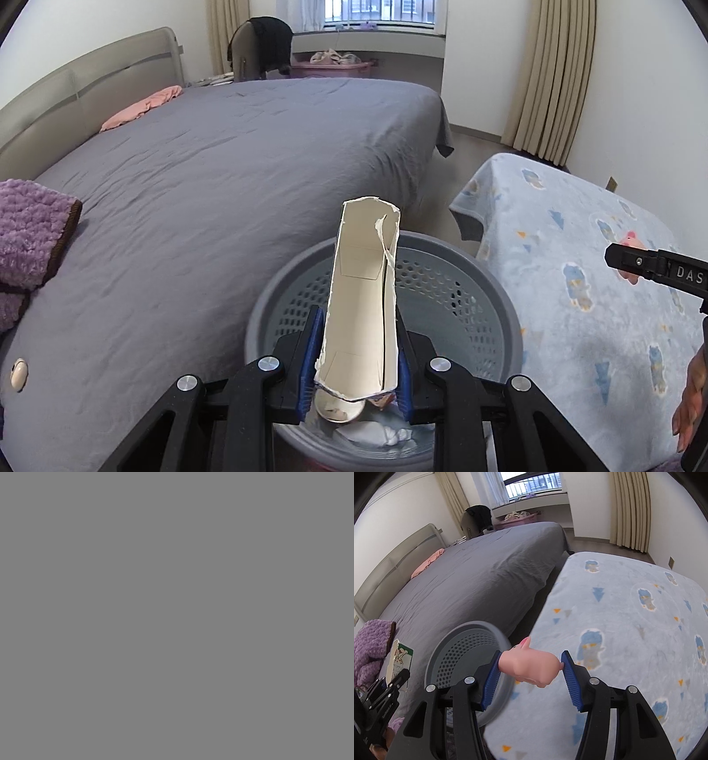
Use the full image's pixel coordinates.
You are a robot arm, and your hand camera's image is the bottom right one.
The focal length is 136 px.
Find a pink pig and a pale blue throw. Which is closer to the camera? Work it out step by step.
Pink pig: at (531, 664), depth ≈ 9.9 cm
Pale blue throw: at (630, 627), depth ≈ 23.9 cm
Depths: 9.9 < 23.9
Answer: pink pig
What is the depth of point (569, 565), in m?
0.429
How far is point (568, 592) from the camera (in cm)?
34.4
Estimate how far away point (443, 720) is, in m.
0.051
